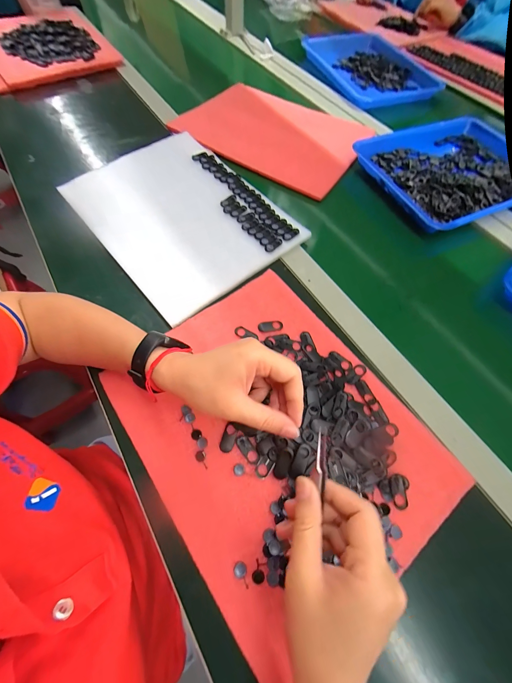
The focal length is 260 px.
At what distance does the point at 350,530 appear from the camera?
0.580 feet

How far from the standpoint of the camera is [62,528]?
0.672 feet

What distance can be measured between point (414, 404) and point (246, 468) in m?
0.210

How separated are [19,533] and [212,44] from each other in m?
1.297

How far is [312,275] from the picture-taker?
38.8 cm

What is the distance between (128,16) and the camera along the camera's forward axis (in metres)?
1.082

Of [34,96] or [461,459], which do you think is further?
[34,96]

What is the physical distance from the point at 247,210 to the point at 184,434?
353 mm

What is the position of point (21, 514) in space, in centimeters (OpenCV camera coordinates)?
(-16.8, 12.4, 18.8)

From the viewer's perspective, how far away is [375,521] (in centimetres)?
17.4

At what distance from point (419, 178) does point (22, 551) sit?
707 mm

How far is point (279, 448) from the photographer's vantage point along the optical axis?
0.269m

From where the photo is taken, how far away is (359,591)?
152 mm

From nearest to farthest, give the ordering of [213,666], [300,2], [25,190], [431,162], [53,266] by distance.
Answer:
[213,666] < [53,266] < [25,190] < [431,162] < [300,2]

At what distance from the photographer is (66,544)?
0.660ft

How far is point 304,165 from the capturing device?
1.911 feet

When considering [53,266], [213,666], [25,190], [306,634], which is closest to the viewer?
[306,634]

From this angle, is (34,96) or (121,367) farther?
(34,96)

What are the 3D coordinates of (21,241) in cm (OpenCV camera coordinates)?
(-124.8, -53.5, 140.3)

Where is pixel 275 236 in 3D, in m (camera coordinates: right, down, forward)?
(0.030, -0.161, 0.405)

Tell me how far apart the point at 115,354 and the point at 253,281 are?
20.0 cm

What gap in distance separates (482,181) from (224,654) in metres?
0.790
